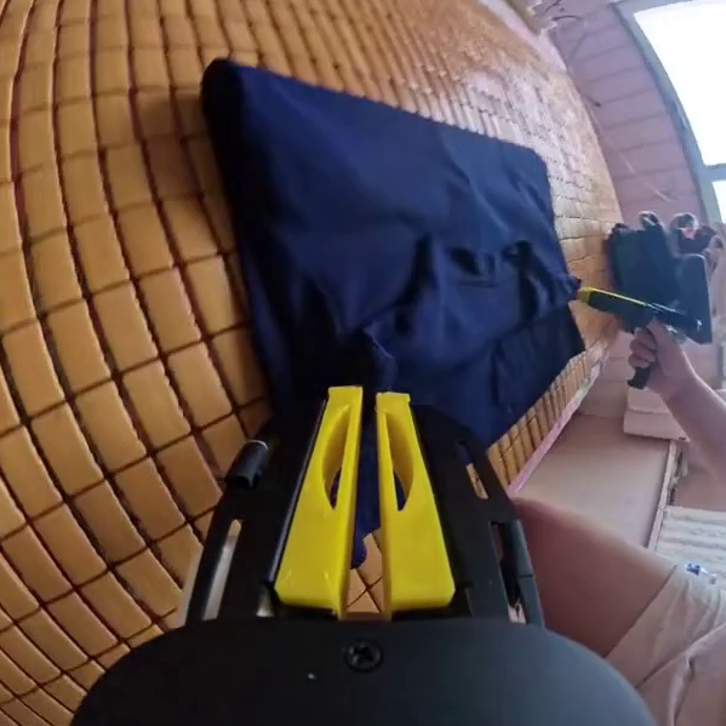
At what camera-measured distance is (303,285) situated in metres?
0.195

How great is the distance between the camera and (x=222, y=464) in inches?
6.64

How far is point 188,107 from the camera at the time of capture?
16.4cm

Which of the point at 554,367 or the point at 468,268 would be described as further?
the point at 554,367

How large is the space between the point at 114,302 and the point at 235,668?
0.538 feet

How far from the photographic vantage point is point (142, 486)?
142mm

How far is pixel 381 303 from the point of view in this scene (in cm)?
23.2

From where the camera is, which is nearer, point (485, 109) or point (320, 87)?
point (320, 87)

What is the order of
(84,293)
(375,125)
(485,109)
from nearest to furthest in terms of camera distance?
(84,293), (375,125), (485,109)

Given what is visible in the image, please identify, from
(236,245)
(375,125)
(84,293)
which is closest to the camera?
(84,293)

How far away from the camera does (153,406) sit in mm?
150

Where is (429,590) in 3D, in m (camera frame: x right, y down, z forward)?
(0.013, 0.045, 0.058)

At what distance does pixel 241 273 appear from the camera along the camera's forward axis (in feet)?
0.604

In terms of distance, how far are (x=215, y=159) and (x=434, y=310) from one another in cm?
18.3

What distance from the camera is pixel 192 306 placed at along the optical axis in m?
0.165

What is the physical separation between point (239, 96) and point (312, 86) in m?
0.076

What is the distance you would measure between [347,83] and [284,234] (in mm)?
185

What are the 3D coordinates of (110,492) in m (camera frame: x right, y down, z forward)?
(-0.123, 0.060, 0.131)

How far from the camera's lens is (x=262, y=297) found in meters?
0.187

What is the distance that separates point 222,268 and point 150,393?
0.251 ft

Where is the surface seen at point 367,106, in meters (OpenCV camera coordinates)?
(0.002, -0.221, 0.248)

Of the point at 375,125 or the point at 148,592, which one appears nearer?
the point at 148,592

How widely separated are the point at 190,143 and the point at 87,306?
11.1 cm
